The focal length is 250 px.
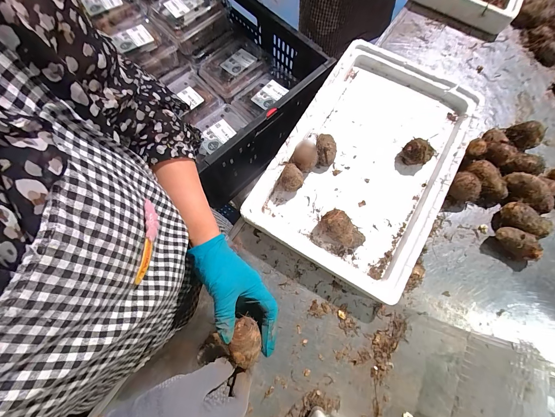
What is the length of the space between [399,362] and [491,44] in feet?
2.353

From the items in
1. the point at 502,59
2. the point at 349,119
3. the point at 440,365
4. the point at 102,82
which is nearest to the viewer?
the point at 102,82

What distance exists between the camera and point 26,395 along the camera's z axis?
145mm

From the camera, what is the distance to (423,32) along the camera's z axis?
0.580 metres

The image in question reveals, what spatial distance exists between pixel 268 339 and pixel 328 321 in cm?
16.7

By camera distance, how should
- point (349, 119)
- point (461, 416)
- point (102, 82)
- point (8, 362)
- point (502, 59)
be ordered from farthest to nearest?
1. point (502, 59)
2. point (349, 119)
3. point (461, 416)
4. point (102, 82)
5. point (8, 362)

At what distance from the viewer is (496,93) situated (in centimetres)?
54.5

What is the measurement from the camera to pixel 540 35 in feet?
1.807

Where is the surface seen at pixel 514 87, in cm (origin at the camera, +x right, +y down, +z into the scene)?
(52.1, -26.5, 54.4)

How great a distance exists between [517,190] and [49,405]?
0.676 meters

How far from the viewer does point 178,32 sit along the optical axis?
56.6 cm

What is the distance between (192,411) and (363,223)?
14.07 inches

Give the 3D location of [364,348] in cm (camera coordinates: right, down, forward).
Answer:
(14.4, 23.2, 41.1)

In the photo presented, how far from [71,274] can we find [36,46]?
0.460 ft

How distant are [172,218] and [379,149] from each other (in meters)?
0.396

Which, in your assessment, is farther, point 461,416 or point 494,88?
point 494,88

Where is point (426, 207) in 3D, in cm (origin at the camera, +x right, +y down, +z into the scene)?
(25.8, -0.1, 42.9)

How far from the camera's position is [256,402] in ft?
1.284

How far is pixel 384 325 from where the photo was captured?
1.375 feet

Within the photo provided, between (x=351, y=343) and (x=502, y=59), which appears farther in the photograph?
(x=502, y=59)

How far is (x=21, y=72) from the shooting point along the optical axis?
143 mm

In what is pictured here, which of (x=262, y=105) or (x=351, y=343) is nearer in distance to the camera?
(x=351, y=343)

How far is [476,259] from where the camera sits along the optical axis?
44.6 cm
